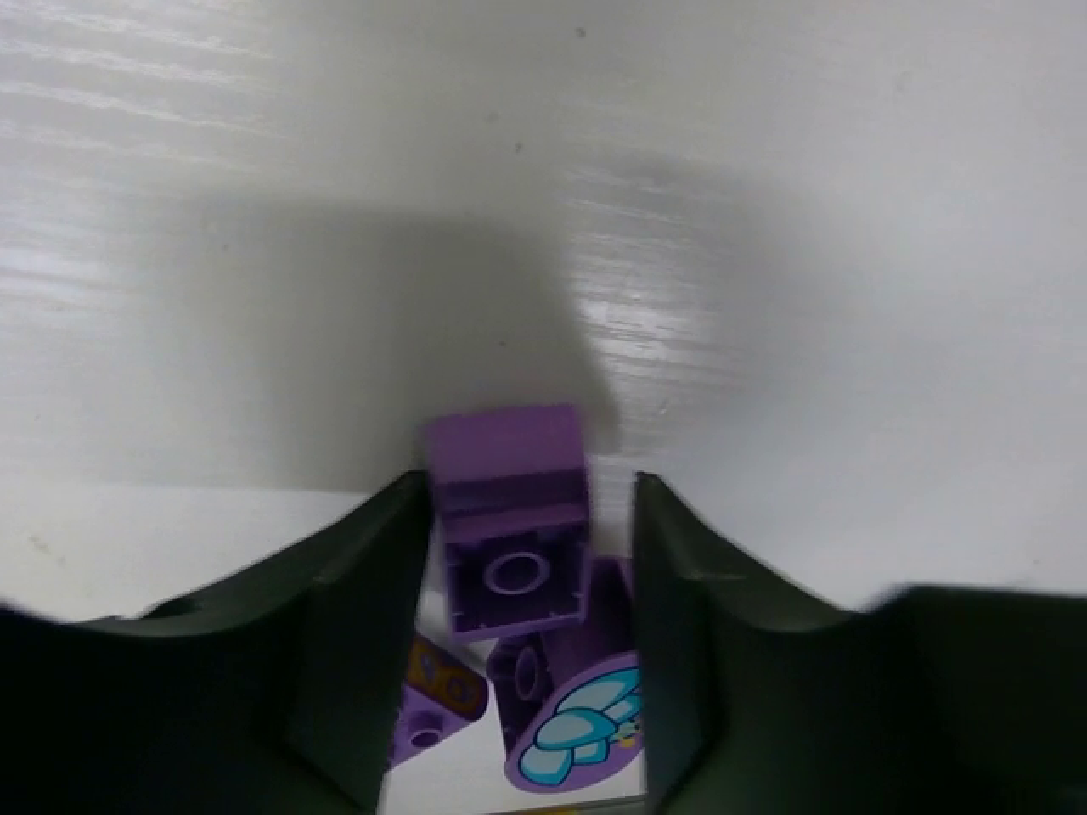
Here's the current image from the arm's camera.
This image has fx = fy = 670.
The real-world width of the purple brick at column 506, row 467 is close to 2.9 cm.
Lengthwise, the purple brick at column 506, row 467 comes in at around 5.0 cm.
